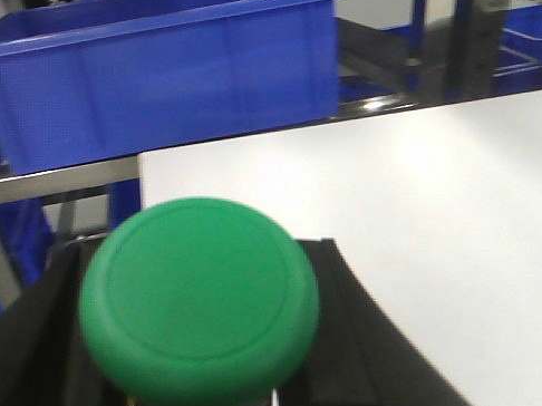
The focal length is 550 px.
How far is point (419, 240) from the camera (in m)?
0.47
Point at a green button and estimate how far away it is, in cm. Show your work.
Pixel: (197, 297)
Edge pixels: (109, 235), (286, 381)
Size in the image = sqrt((286 - 109)^2 + (381 - 235)^2) = 229 px
Real size ≈ 3.5 cm
Depth = focal length * real size / size in the image = 550 * 3.5 / 229 = 8.4 cm
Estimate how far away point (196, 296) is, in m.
0.08
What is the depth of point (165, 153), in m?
0.62
